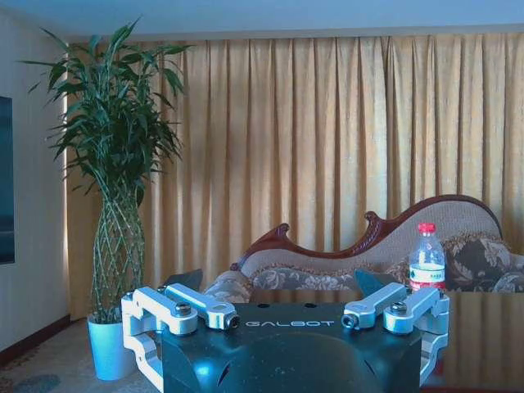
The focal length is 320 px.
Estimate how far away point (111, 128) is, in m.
1.823
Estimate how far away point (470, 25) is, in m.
2.300
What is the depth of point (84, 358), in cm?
212.7
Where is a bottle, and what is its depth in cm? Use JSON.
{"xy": [426, 257], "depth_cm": 64.2}
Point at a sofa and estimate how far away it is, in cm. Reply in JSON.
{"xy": [361, 262], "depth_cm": 195.3}
